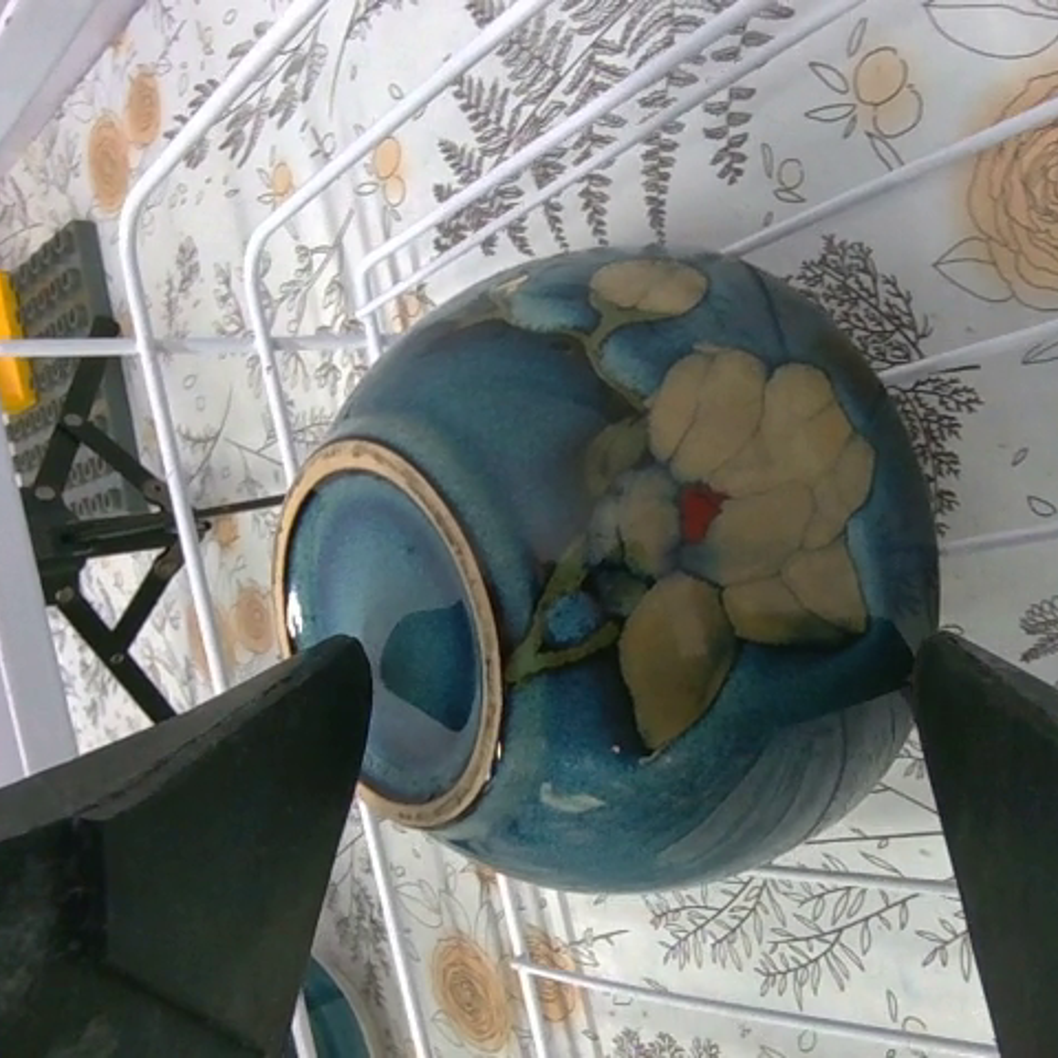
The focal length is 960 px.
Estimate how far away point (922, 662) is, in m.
0.145
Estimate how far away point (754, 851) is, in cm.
14.7
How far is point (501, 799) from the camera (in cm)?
13.3
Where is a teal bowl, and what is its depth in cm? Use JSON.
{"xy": [607, 534], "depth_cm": 12.8}
